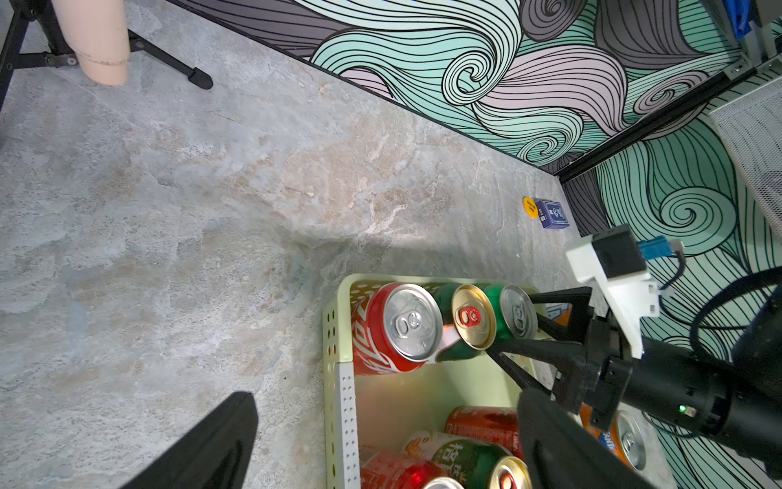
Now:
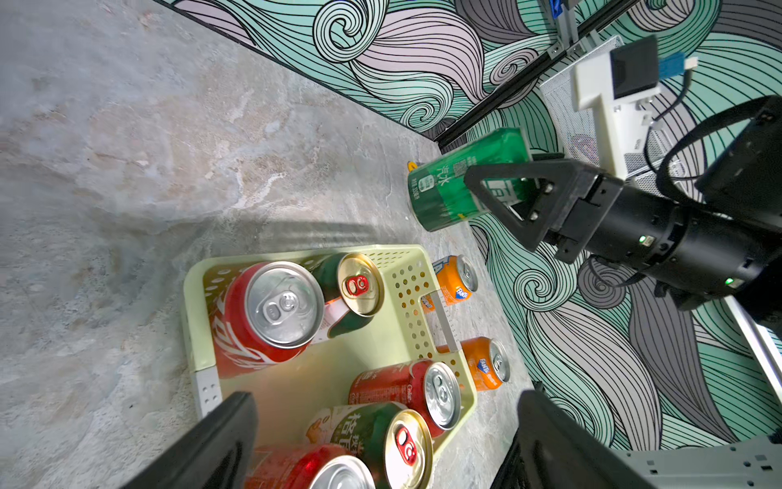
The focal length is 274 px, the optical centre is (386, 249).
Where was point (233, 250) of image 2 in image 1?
[362, 267]
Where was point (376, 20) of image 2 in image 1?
[503, 64]
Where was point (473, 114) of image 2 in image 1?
[607, 146]
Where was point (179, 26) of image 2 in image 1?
[342, 90]
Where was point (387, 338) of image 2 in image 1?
[487, 378]
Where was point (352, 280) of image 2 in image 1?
[465, 311]
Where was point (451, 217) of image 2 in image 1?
moved
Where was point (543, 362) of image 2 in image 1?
[697, 467]
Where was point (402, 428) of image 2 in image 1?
[507, 475]
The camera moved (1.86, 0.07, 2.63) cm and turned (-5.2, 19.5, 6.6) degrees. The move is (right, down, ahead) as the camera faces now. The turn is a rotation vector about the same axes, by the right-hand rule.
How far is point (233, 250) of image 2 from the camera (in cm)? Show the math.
Same point in image 1: (362, 267)
Lens distortion: small
Without the rotation = (362, 267) rotated by (5.2, -19.5, -6.6) degrees = (262, 251)
Disparity in x = 262 - 233 = 29 px
Pixels from centre = 262 - 386 = -124 px
Depth = (focal length * move right - pixels from centre * move ahead) / disparity = (274 * 1.86 - (-124) * 2.63) / 29 = (509.64 - (-326.12)) / 29 = 835.76 / 29 = 28.8 cm
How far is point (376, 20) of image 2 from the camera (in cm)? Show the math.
Same point in image 1: (503, 64)
Lens distortion: small, but non-square pixels can throw off triangulation
Depth by eye: about 47.7 cm
